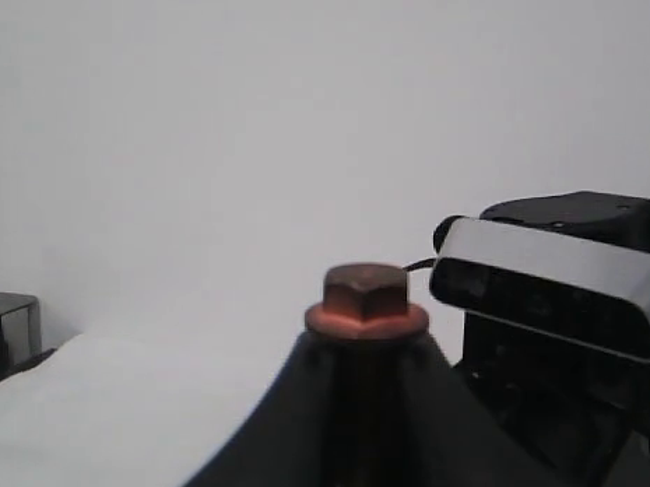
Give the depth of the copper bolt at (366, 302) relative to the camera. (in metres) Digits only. 0.105
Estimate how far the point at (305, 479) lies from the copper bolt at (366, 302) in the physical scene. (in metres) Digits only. 0.034
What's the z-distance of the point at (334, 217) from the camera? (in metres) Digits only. 0.771
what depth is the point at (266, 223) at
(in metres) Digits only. 0.797
